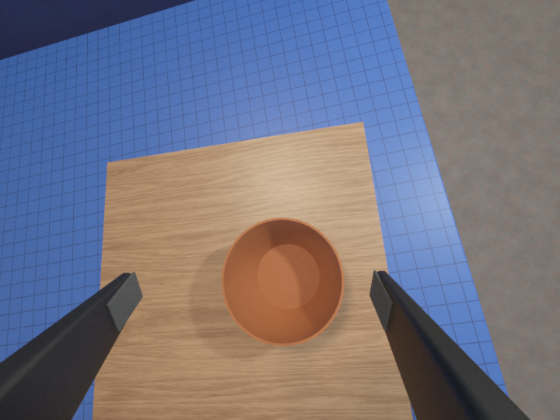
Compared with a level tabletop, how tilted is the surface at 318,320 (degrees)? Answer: 72°
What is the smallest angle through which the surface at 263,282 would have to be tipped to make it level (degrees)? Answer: 0°
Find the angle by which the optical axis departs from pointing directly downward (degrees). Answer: 15°
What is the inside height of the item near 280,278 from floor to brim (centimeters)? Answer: 5 cm
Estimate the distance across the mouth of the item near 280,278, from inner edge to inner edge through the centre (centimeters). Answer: 11 cm
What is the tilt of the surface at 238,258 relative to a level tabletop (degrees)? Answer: 71°
